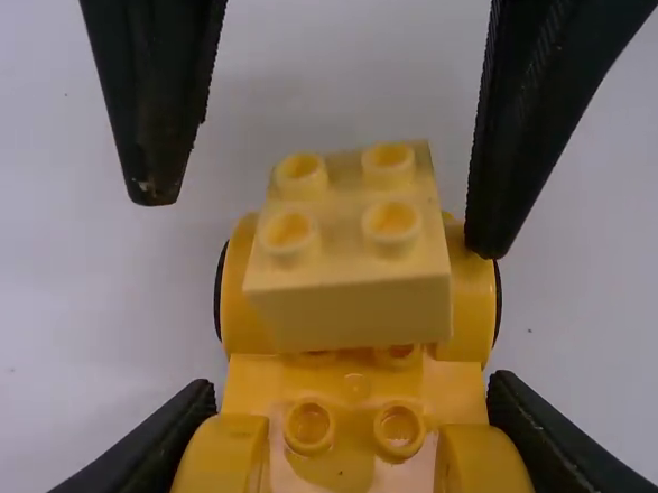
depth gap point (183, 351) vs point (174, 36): 4.3 centimetres
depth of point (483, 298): 8.7 centimetres
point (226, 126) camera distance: 16.0 centimetres
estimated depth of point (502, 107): 6.6 centimetres
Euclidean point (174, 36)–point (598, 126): 15.6 centimetres
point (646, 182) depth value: 14.3 centimetres
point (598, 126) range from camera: 16.0 centimetres
